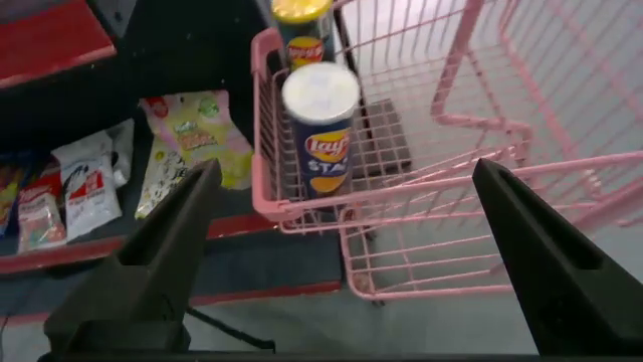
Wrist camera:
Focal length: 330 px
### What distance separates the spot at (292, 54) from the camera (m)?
Approximately 0.402 meters

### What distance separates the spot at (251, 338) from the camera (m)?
Approximately 0.984 meters

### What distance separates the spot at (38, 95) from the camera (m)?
Approximately 0.728 meters

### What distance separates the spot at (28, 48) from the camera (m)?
Approximately 0.269 meters

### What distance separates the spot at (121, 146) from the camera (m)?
Approximately 0.751 meters

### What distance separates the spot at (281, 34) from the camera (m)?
Approximately 0.390 meters

